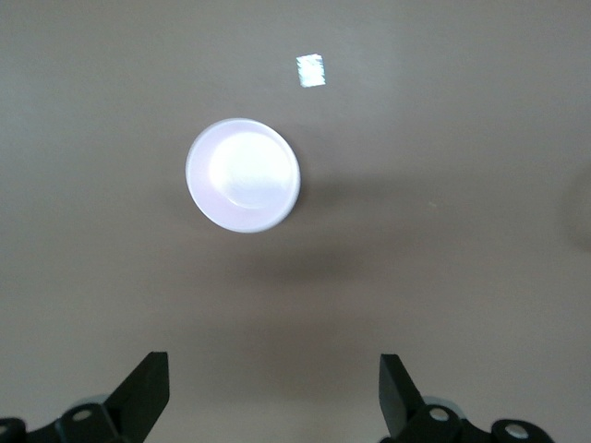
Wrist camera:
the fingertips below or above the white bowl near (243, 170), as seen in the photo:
Below
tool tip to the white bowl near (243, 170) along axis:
0.261 metres
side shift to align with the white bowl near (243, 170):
Left by 0.054 metres
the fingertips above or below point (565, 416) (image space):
Above
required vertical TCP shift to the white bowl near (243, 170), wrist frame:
Up by 0.104 metres
